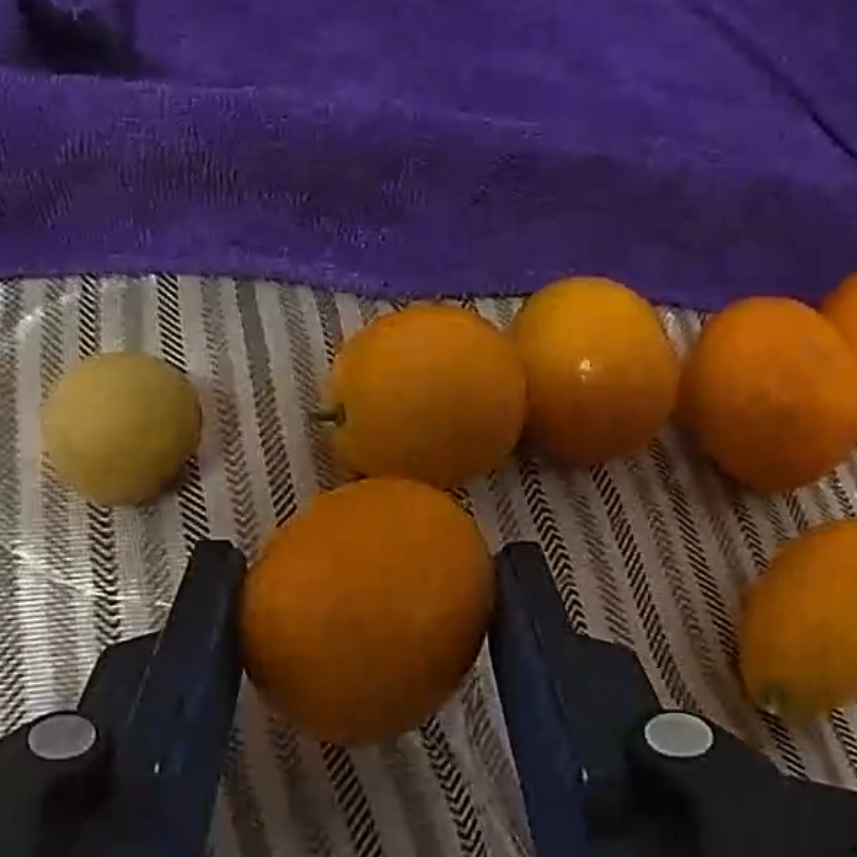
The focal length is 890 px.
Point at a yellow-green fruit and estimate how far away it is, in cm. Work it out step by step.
Location: (121, 426)
Edges: (41, 429), (204, 429)
Size in the image = 204 − 41 = 163 px
Actual size ≈ 2.6 cm
Depth = focal length × actual size / size in the image = 890 × 2.6 / 163 = 14.2 cm
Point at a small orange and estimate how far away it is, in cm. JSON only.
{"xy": [368, 619], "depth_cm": 9.8}
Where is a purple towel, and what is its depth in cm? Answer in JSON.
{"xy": [411, 60], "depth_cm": 23.8}
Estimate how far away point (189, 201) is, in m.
0.164
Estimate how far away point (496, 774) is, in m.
0.128
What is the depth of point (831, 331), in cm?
17.0
